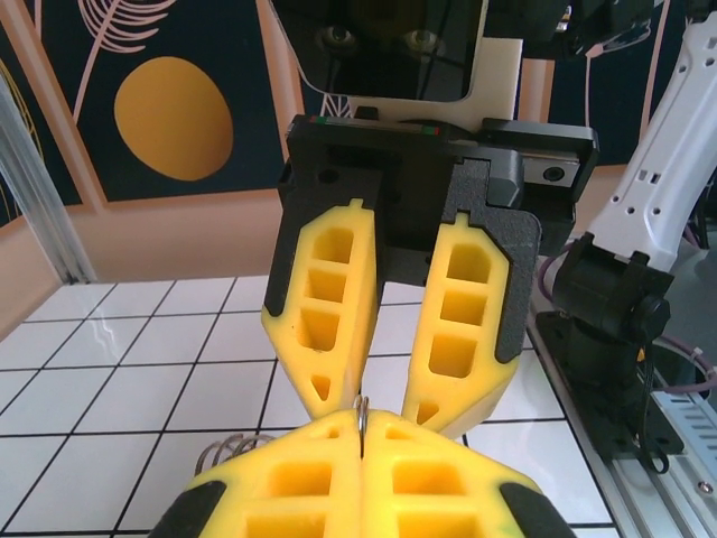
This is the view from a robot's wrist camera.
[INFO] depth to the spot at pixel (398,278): 17.6 cm
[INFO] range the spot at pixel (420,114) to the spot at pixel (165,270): 73.9 cm
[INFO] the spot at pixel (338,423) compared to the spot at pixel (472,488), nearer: The spot at pixel (472,488)
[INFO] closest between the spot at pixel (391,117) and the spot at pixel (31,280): The spot at pixel (391,117)
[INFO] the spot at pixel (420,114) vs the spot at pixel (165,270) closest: The spot at pixel (420,114)
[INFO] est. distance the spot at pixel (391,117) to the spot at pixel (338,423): 10.6 cm
